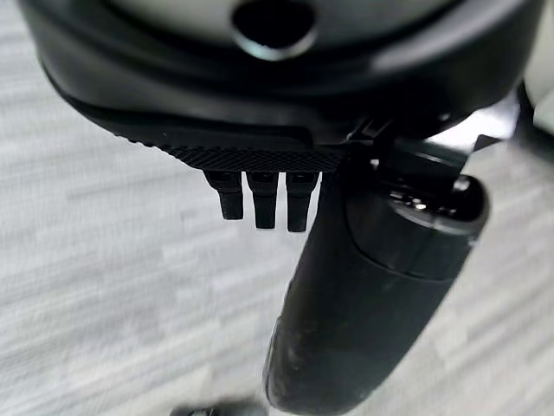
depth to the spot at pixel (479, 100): 4.8 centimetres
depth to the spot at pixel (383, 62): 4.4 centimetres
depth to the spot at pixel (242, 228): 65.6 centimetres
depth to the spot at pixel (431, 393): 67.5 centimetres
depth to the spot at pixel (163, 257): 59.4 centimetres
